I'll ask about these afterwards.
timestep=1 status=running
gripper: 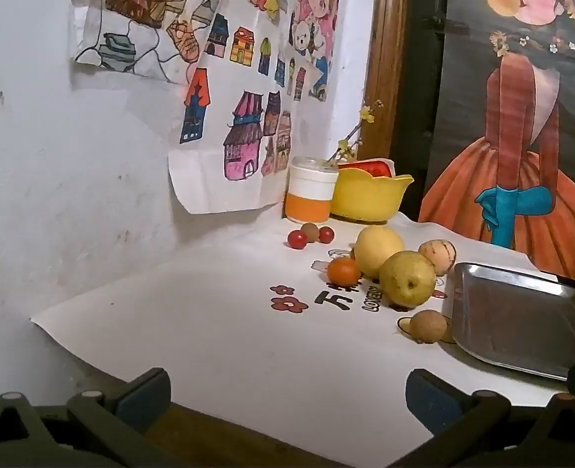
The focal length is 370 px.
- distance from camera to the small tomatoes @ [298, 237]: 469 millimetres.
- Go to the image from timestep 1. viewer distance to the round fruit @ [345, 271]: 358 millimetres.
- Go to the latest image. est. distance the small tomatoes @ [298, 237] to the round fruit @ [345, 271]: 123 millimetres.
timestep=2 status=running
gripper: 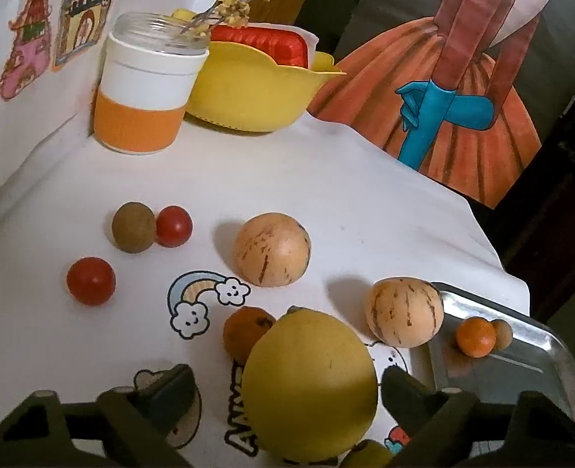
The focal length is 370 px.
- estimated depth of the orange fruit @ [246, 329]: 168 millimetres.
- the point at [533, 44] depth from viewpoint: 638 millimetres.
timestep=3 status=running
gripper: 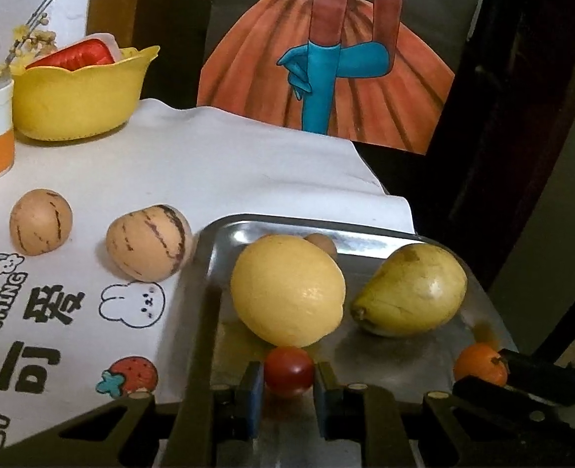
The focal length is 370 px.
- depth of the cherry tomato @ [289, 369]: 145 millimetres.
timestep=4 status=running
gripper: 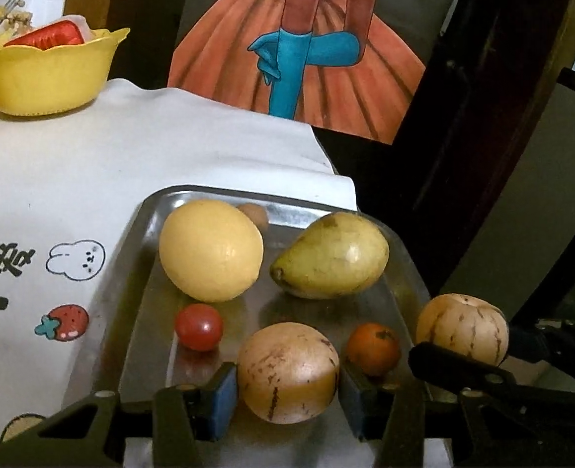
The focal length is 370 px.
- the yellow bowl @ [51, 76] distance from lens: 323 millimetres.
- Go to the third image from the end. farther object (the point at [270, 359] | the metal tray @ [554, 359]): The metal tray @ [554, 359].
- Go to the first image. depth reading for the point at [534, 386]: 209 millimetres.
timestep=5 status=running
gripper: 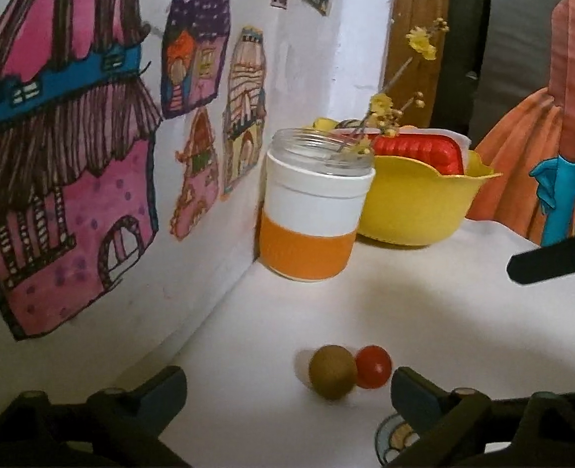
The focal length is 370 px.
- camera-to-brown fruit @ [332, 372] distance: 183 millimetres.
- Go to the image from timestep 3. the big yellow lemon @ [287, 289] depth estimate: 166 millimetres.
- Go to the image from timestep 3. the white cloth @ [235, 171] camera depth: 378 millimetres.
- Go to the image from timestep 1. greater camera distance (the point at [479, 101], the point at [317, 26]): The point at [479, 101].
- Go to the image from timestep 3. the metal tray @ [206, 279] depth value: 214 millimetres.
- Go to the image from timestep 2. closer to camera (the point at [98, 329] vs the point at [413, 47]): The point at [98, 329].
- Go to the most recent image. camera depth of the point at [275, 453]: 151 millimetres.
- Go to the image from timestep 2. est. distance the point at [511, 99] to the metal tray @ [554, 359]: 695 millimetres.
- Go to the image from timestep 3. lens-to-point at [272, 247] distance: 179 millimetres.
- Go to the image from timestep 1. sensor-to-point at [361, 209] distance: 680 millimetres.
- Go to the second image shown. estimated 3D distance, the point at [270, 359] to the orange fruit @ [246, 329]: 42 millimetres.
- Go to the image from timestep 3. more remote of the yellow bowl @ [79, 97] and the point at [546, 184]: The point at [546, 184].
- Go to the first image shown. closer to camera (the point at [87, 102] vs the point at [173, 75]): The point at [87, 102].
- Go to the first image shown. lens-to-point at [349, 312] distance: 303 millimetres.
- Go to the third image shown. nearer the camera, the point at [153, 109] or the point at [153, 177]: The point at [153, 177].
